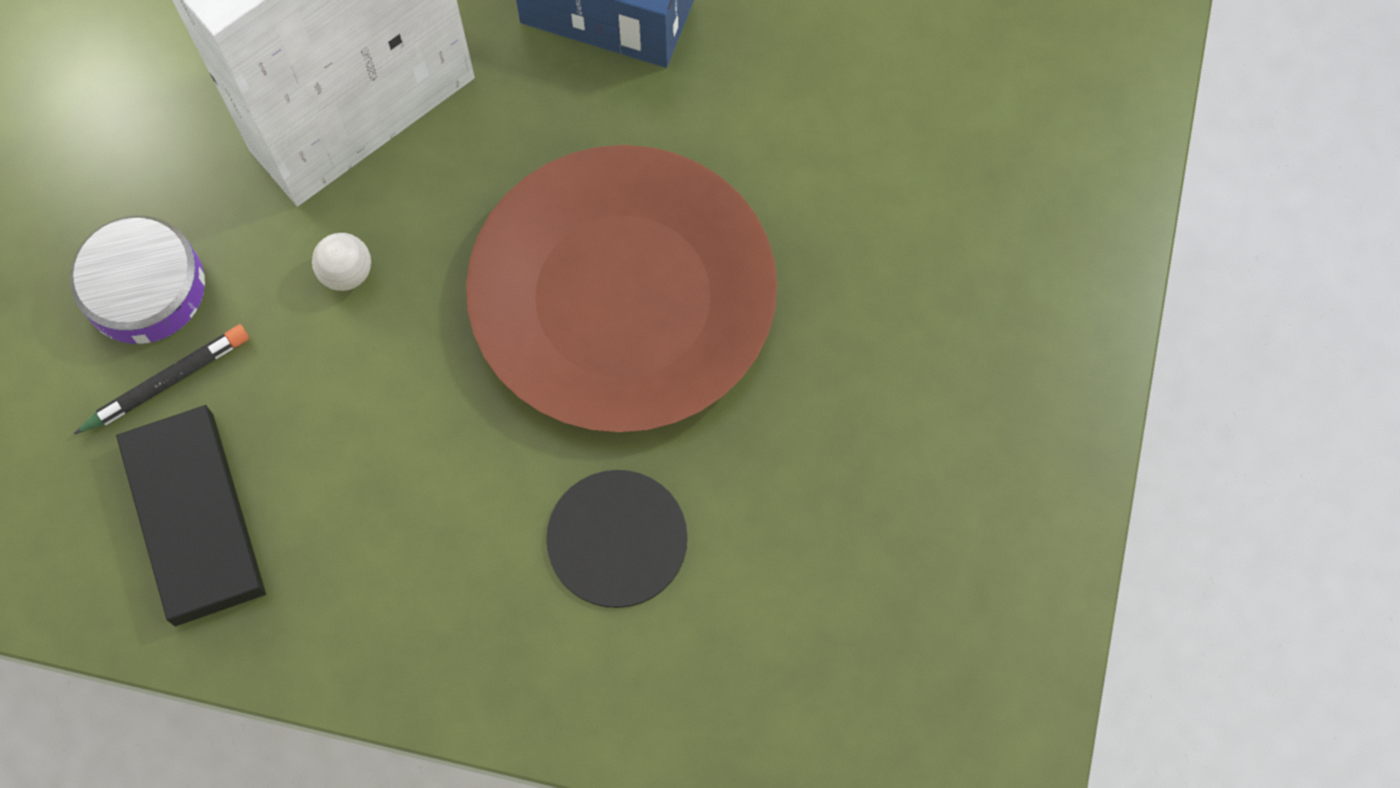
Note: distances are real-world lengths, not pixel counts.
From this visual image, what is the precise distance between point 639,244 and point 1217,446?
1057mm

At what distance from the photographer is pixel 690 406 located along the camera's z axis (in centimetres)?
119.7

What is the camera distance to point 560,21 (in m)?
1.295

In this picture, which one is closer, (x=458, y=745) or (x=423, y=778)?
(x=458, y=745)

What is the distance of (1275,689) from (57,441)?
1356 millimetres

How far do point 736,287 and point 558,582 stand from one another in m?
0.238

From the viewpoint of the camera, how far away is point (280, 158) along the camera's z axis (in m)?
1.203

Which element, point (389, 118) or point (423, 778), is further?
point (423, 778)

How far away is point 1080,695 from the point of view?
1155mm

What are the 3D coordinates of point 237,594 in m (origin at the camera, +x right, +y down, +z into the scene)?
(-0.299, 0.130, 1.154)

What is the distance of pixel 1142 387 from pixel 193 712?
119.5 cm

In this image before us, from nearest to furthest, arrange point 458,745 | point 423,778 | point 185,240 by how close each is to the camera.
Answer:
1. point 458,745
2. point 185,240
3. point 423,778

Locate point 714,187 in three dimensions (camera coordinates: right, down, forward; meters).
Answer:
(0.010, -0.145, 1.251)

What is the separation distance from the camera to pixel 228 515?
1.171 meters

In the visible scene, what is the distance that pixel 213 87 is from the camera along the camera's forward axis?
130.1 cm

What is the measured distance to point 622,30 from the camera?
127.7 cm

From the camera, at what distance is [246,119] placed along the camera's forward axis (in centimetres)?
118.0
